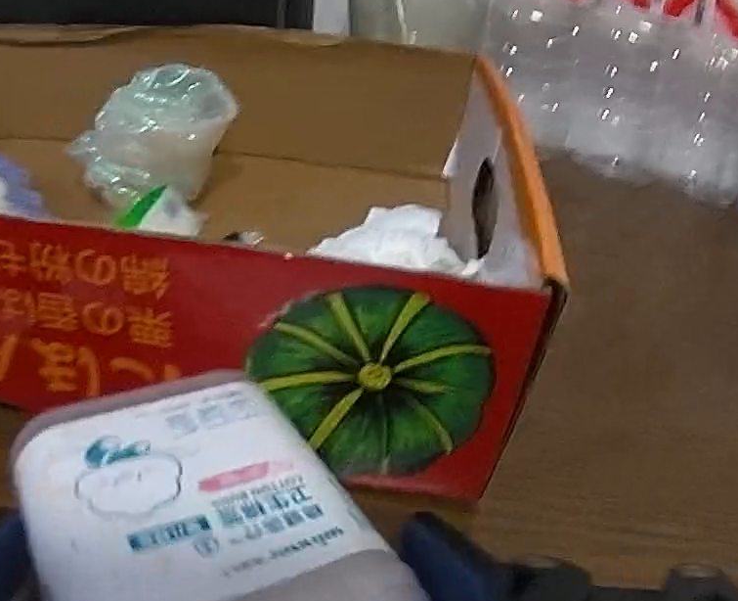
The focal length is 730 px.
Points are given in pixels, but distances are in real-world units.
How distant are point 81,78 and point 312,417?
0.276 m

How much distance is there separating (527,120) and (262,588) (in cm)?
39.0

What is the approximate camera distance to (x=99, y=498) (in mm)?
113

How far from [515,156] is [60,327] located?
15.3 centimetres

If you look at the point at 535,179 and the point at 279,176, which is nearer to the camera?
the point at 535,179

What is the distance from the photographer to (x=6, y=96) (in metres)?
0.368

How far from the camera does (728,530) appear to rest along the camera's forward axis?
0.201 m

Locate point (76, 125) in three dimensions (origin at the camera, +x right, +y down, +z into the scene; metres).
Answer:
(-0.160, -0.101, 0.377)

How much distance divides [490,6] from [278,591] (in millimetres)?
378

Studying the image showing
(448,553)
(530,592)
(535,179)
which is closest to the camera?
(530,592)

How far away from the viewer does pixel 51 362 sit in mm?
179

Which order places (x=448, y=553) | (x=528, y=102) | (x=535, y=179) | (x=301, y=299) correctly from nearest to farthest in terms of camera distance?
(x=448, y=553) < (x=301, y=299) < (x=535, y=179) < (x=528, y=102)

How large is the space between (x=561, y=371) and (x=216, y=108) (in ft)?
0.598

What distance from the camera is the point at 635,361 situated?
10.65 inches

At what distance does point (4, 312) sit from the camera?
170 mm

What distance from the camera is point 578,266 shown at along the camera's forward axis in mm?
332

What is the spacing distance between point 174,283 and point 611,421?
6.13 inches

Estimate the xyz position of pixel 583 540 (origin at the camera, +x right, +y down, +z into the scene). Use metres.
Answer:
(0.062, 0.065, 0.190)

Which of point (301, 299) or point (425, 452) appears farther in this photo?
point (425, 452)

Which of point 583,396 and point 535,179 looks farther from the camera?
point 583,396

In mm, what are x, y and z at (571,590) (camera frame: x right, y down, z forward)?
(28, 36, 86)

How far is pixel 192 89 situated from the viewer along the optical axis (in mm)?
309

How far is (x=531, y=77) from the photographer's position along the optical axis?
1.384 ft
